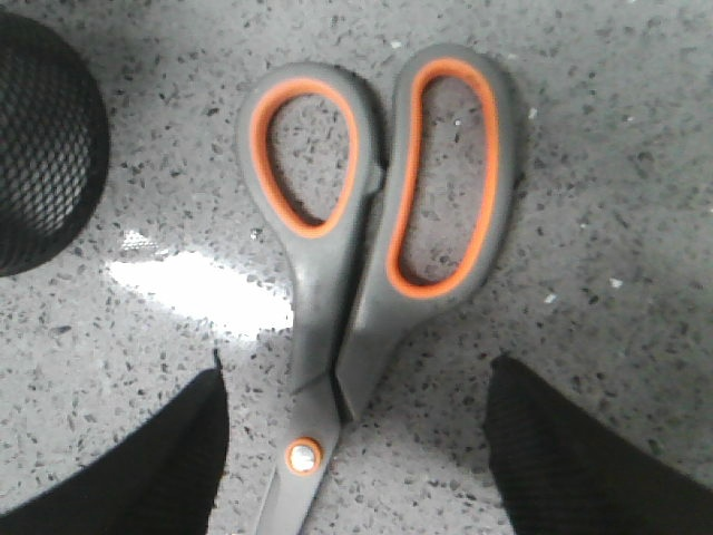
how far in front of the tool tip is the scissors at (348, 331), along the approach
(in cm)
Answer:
3.4 centimetres
